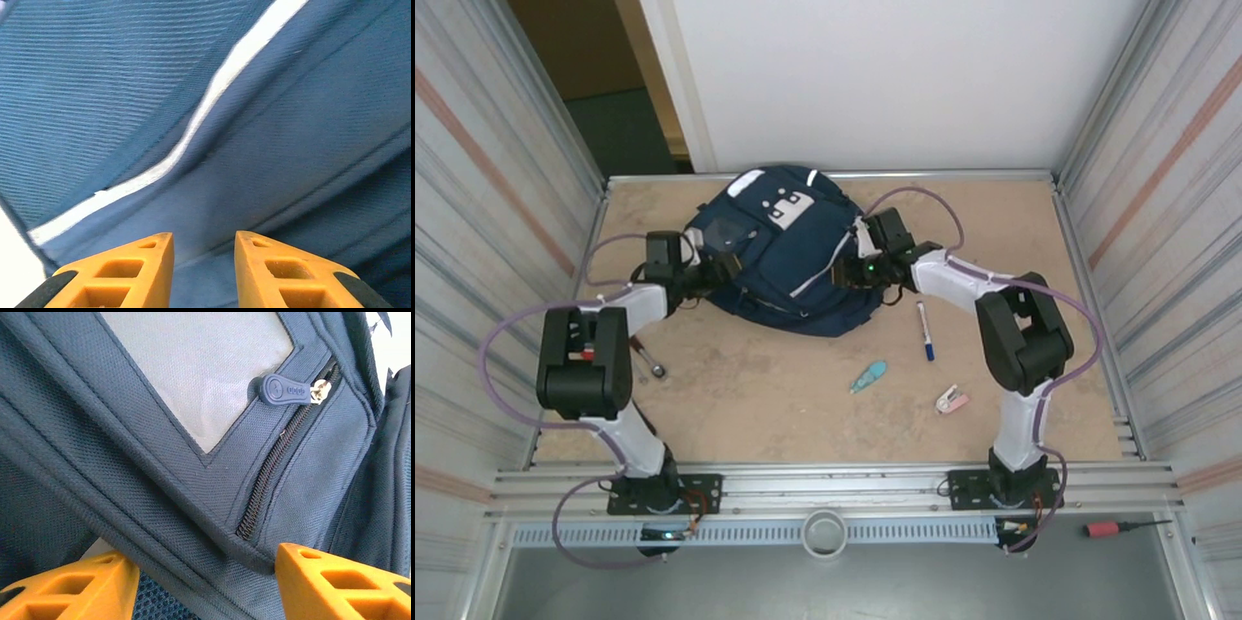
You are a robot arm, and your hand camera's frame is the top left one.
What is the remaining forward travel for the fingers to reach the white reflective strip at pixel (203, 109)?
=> 0.024 meters from the fingertips.
